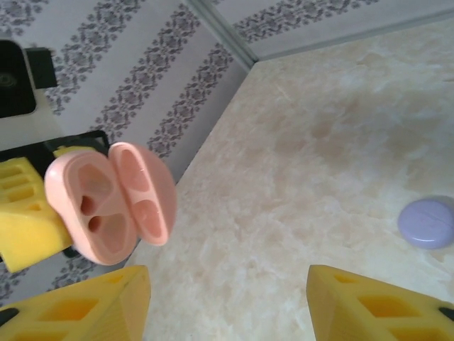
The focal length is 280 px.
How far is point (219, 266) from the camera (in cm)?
45.5
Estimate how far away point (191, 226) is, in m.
0.572
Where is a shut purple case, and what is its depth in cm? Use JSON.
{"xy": [425, 222], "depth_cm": 26.2}
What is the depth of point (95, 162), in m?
0.109
